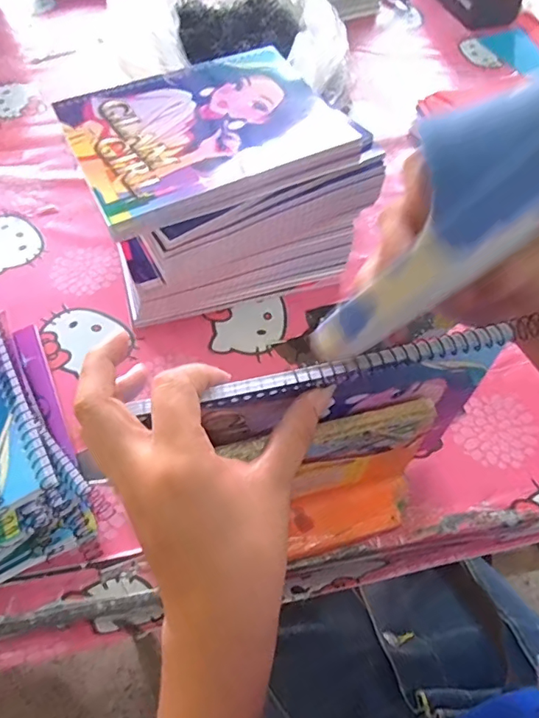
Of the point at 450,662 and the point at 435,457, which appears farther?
the point at 450,662

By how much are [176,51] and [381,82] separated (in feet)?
0.940

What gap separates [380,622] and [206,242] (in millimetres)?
369

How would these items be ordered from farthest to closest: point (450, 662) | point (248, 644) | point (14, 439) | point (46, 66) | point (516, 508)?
point (46, 66), point (450, 662), point (516, 508), point (14, 439), point (248, 644)

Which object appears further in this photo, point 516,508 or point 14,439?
point 516,508

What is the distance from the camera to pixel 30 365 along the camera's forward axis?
16.67 inches

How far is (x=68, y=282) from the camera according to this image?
1.570 feet

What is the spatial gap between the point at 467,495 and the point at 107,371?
0.276m

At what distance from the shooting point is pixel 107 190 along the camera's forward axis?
353mm

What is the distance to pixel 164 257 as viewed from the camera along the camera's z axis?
368mm

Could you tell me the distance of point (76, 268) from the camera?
48.8 cm

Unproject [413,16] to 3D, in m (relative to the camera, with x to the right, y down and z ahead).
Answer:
(0.221, -0.527, 0.772)

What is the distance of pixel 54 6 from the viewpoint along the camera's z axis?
778mm

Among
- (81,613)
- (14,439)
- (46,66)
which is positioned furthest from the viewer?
(46,66)

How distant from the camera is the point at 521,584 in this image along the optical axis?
3.687 feet

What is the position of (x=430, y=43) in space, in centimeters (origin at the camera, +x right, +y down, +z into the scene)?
(23.4, -46.0, 73.0)

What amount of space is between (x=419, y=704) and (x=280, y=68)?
1.788 feet

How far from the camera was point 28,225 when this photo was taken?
0.519 meters

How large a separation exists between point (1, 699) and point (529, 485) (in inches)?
44.17

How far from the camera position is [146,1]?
1.797 feet

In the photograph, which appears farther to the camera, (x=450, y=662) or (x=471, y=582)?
(x=471, y=582)

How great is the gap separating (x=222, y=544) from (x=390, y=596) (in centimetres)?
34.4

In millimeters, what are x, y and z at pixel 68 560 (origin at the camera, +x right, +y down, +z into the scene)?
(-139, 140, 347)
